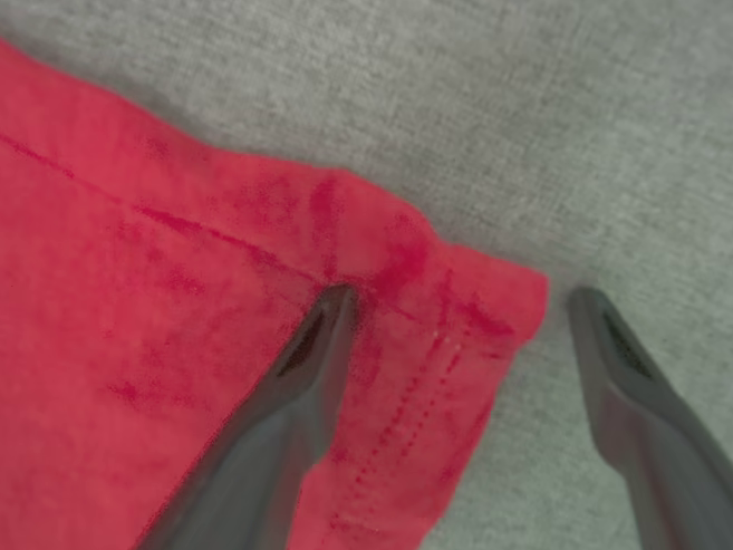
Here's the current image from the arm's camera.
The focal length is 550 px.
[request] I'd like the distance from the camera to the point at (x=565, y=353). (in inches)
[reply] Close to 4in.
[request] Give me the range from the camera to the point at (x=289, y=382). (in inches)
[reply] 3in.
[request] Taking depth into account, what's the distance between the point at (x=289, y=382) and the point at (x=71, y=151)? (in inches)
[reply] approx 2in
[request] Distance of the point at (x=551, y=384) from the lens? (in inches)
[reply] Around 4in.
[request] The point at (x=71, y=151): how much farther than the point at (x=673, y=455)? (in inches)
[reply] My estimate is 1in.
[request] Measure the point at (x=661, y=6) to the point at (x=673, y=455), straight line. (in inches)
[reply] They're about 3in apart.
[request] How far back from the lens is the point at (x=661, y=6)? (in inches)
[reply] It's 3in away.
